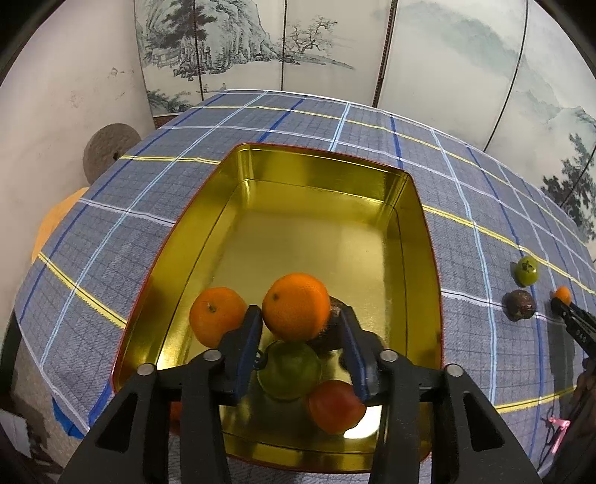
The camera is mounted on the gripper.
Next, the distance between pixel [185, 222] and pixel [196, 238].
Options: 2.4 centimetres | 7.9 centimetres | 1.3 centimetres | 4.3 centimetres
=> 2.4 centimetres
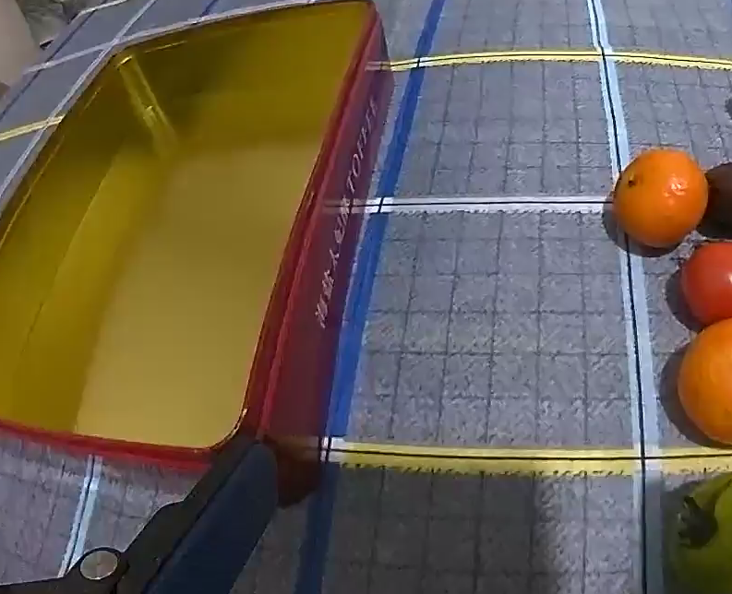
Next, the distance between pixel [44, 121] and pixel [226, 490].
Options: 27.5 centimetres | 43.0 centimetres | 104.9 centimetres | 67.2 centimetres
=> 43.0 centimetres
